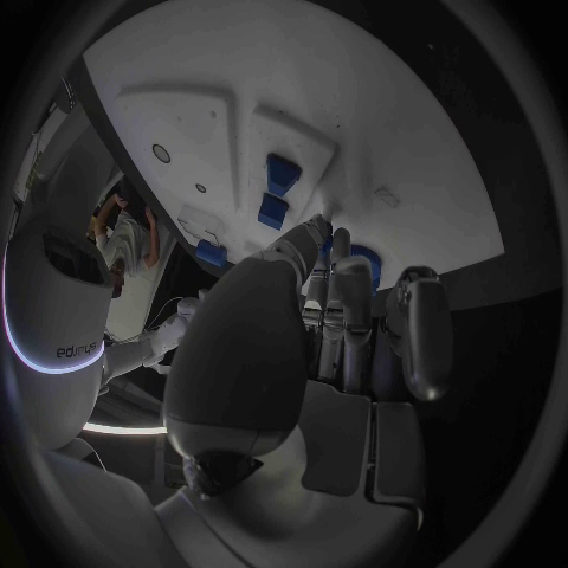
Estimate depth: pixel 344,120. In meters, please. 0.065 meters.
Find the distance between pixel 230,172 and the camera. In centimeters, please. 11.4 centimeters.
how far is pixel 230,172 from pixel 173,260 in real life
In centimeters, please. 178.4 centimeters.
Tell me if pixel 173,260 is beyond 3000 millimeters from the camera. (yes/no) No.
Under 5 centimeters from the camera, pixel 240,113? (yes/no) No.
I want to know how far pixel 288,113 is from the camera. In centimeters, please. 7.1 centimeters.
